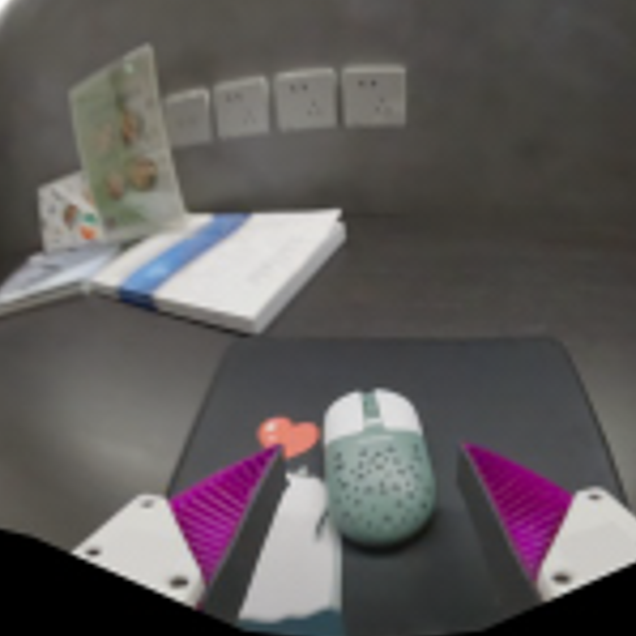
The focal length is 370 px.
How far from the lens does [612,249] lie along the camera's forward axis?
420 mm

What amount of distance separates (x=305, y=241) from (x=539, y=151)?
0.370 metres

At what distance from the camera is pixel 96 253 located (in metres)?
0.562

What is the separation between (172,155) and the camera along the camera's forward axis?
0.567 meters

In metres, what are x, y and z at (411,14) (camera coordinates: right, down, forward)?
(0.114, -0.417, 0.373)

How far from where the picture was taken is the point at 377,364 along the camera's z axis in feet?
0.963

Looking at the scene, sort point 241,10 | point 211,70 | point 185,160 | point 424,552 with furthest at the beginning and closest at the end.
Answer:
point 185,160 > point 211,70 > point 241,10 > point 424,552

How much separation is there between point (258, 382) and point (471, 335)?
187 mm

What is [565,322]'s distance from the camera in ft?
1.005

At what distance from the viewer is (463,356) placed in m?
0.289

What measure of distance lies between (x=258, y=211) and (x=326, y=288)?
0.875 feet

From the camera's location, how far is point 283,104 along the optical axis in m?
0.485

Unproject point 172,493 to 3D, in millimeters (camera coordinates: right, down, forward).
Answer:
(-98, 114, 212)

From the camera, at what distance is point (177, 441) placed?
0.820 feet

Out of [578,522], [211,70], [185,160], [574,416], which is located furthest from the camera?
[185,160]

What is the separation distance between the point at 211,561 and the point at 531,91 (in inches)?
23.33

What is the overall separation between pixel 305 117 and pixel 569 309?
43.5cm

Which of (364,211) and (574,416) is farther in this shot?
(364,211)

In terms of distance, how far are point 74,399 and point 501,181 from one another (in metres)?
0.608

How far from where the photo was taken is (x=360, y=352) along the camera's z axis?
310 mm

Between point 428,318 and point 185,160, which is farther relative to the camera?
point 185,160

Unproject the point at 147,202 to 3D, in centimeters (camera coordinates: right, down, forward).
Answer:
(-28.4, -18.3, 54.4)

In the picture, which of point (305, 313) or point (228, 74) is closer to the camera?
point (305, 313)
